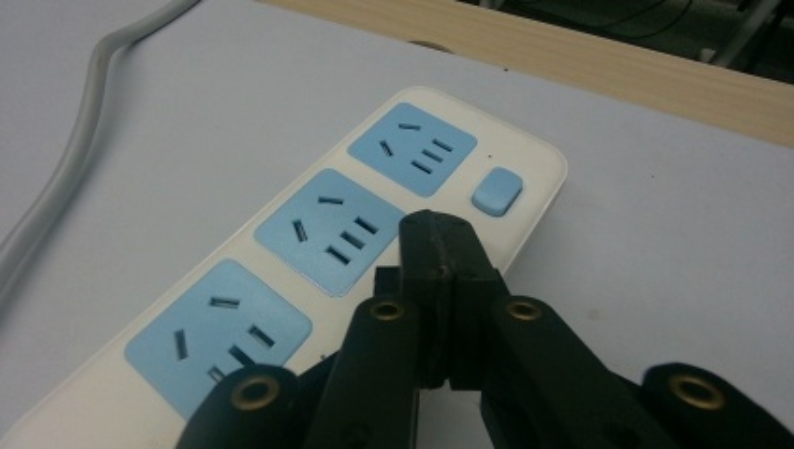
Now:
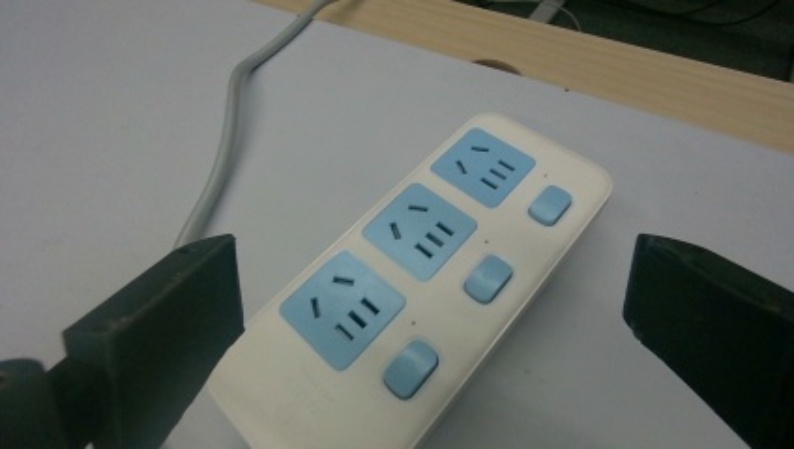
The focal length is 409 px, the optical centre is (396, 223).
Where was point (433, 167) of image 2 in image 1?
[351, 149]
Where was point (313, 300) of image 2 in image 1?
[178, 333]
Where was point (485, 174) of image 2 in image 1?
[417, 156]
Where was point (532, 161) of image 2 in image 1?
[473, 140]
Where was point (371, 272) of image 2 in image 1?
[265, 287]
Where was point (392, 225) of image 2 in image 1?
[295, 223]
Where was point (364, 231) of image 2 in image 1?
[257, 232]
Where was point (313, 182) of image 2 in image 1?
[203, 176]
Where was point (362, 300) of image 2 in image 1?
[250, 328]
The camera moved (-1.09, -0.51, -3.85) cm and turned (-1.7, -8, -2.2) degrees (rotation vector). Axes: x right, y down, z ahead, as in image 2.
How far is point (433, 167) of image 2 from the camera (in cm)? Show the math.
Match in image 1: (351, 149)
Lens distortion: small
Corrected for the turn = (351, 149) rotated by (1.7, 8, 2.2) degrees = (411, 136)
Disparity in y = 136 - 167 = -31 px
Pixels from centre = 136 - 223 = -87 px
Depth = (focal length * move down - pixels from centre * move ahead) / disparity = (409 * (-0.51) - (-87) * (-3.85)) / (-31) = (-208.59 - 334.95) / (-31) = -543.54 / (-31) = 17.5 cm
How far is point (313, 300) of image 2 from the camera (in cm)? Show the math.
Match in image 1: (178, 333)
Lens distortion: small
Corrected for the turn = (178, 333) rotated by (1.7, 8, 2.2) degrees = (244, 307)
Disparity in x = 244 - 313 = -69 px
Pixels from centre = 244 - 396 = -152 px
Depth = (focal length * move right - pixels from centre * move ahead) / disparity = (409 * (-1.09) - (-152) * (-3.85)) / (-69) = (-445.81 - 585.2) / (-69) = -1031.01 / (-69) = 14.9 cm
